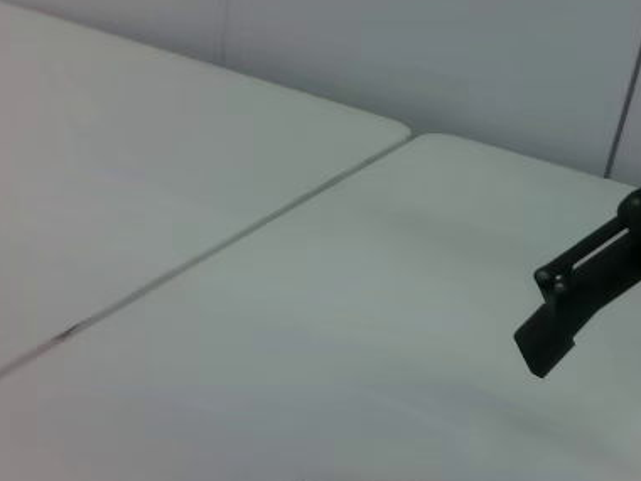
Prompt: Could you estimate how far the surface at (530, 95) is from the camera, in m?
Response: 0.85

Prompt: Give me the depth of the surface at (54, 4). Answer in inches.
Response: 40

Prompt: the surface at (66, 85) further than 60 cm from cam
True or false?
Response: true

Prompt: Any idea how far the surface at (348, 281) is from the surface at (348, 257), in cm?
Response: 3

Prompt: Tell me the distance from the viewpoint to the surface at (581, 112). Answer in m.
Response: 0.84

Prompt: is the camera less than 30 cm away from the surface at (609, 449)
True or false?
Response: false

